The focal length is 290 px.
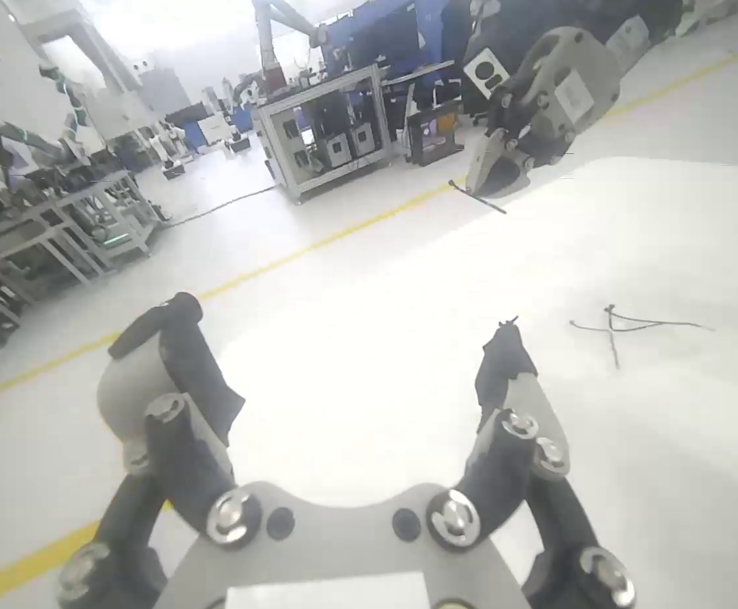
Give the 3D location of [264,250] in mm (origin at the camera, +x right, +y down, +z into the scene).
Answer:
(-955, -478, 2590)

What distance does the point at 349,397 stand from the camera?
39.9 cm

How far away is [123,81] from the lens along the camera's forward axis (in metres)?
4.929

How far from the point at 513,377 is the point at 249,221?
11.803 feet

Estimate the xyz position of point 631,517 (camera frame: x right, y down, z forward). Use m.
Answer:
(0.212, 0.175, 0.249)

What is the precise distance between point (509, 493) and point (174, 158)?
785.6 centimetres

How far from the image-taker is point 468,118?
12.289 feet

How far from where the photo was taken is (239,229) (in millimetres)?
3176

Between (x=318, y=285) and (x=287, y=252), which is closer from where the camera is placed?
(x=318, y=285)

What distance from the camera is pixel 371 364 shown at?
0.437 meters

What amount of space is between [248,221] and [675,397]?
141.85 inches

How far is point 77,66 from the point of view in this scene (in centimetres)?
441.8

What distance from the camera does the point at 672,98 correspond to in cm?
277.1

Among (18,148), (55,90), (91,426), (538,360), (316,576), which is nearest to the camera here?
(316,576)

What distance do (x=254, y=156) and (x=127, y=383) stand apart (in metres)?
6.428

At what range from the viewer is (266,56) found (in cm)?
296.8

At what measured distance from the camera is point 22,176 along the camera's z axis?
2.768 metres

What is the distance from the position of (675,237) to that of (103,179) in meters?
4.471

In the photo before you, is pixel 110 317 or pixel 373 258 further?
pixel 110 317

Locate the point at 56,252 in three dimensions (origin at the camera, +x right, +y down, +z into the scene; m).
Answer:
(-3.102, -0.510, 2.697)

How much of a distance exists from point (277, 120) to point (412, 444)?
3325mm

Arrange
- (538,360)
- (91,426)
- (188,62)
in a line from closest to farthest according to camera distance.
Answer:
(538,360) < (91,426) < (188,62)
